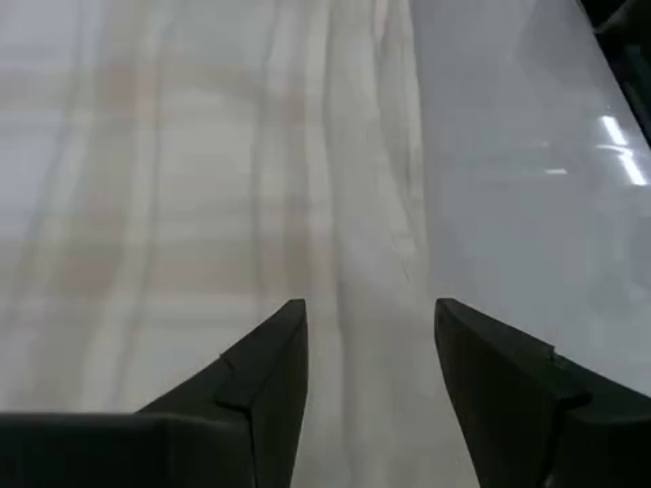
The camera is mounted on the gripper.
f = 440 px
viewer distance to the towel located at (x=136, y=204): 174 mm
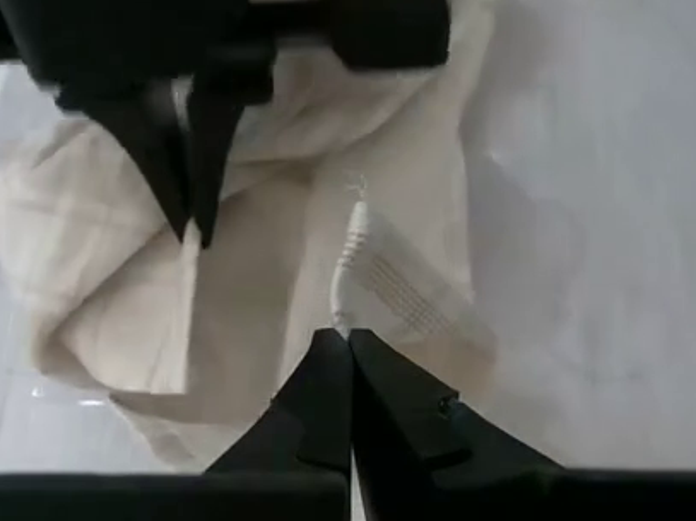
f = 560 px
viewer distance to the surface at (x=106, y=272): 235 mm
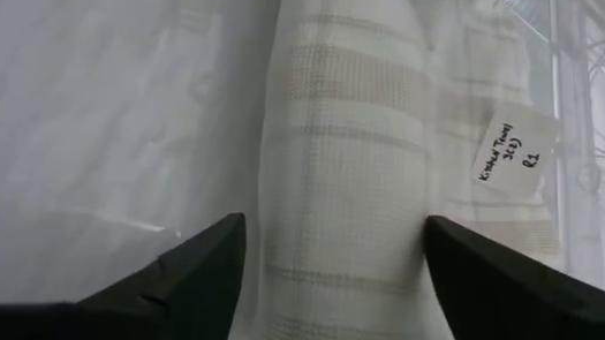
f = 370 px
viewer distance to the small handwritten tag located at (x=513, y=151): 205 mm
